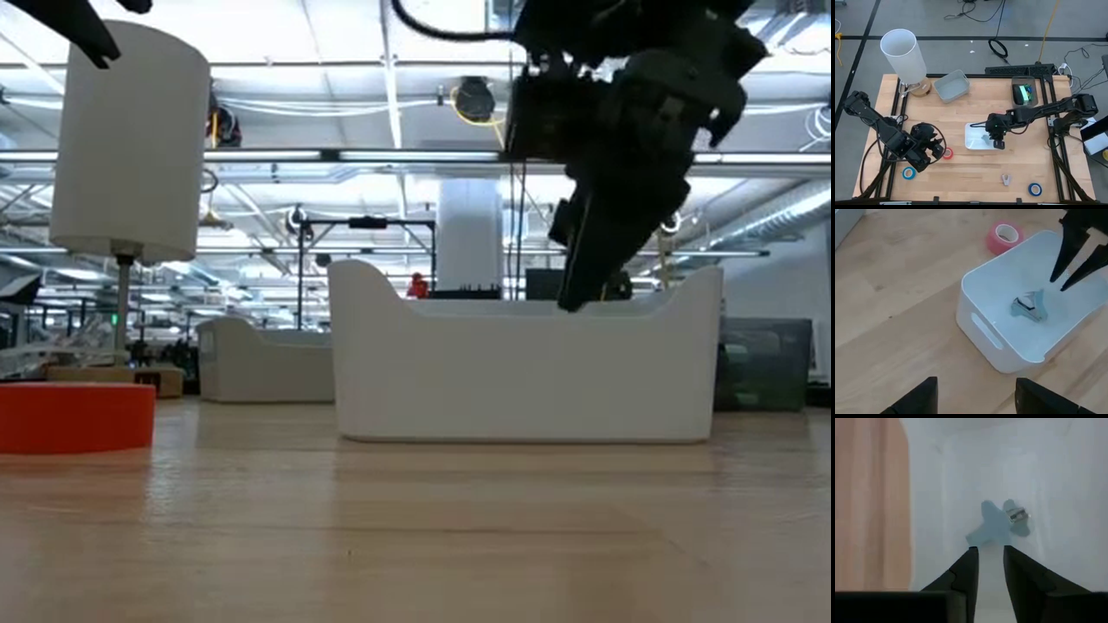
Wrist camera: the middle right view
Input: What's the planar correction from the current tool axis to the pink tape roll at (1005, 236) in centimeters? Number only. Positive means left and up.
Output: -8.3, 9.2
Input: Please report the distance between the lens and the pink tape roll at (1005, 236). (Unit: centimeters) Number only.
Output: 43.1
